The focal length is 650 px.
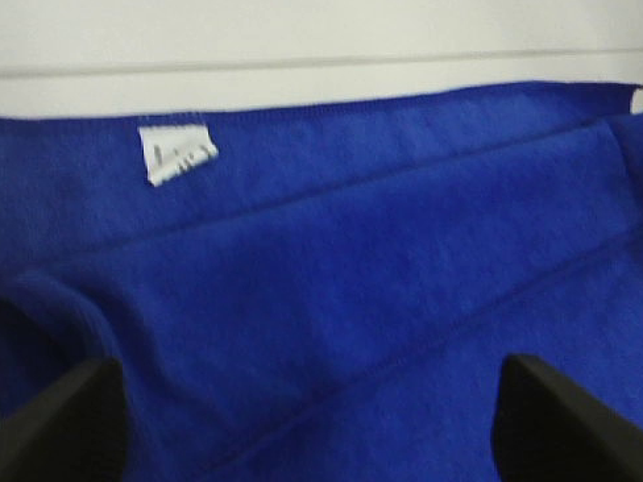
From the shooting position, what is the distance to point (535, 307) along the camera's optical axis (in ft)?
0.934

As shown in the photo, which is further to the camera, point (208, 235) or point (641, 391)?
point (641, 391)

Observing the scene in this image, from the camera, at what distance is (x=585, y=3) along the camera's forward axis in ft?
1.307

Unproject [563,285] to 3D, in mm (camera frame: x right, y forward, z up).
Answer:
(109, 298, -20)

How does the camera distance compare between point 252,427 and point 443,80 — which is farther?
point 443,80

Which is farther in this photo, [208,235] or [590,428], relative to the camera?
[208,235]

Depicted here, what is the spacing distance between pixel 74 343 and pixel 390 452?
111 millimetres

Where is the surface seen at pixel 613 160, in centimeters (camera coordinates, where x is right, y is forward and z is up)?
(15.2, 34.3, 4.2)

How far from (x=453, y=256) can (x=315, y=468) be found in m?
0.108

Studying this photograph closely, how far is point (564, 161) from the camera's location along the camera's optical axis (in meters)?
0.325

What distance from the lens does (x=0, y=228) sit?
0.630 ft

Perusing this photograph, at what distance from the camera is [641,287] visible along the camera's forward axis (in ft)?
1.062

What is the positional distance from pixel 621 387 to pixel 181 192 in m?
0.209

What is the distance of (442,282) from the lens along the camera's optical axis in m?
0.265

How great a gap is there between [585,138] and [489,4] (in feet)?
0.290

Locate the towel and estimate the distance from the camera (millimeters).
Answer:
(390, 340), 242 millimeters

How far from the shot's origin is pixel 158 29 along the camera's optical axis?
0.805 feet

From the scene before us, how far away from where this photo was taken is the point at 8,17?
0.718ft
